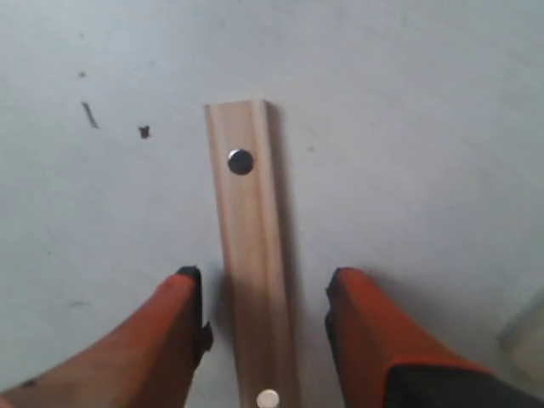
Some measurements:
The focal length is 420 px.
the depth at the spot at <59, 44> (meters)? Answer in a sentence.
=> The camera depth at the spot at <59, 44> is 0.125 m.
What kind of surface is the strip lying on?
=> It is lying on a plain, pale grey surface with a few dark marks or specks on it.
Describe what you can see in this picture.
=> A flat strip that looks like light brown wood lies on a pale grey surface, with a dark round spot near one end and a light round spot near the other. Two orange and black gripper fingers reach in from the bottom, one on each side of the strip. There are a few small dark marks or bits on the surface, and part of a pale object shows at the right edge.
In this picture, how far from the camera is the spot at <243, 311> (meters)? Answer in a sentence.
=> The photo places the spot at <243, 311> at a depth of 0.119 m.
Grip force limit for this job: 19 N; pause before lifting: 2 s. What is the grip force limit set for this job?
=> 19 N
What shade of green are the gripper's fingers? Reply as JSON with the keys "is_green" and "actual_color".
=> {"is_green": false, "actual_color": "orange and black"}
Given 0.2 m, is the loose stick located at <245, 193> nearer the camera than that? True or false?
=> True
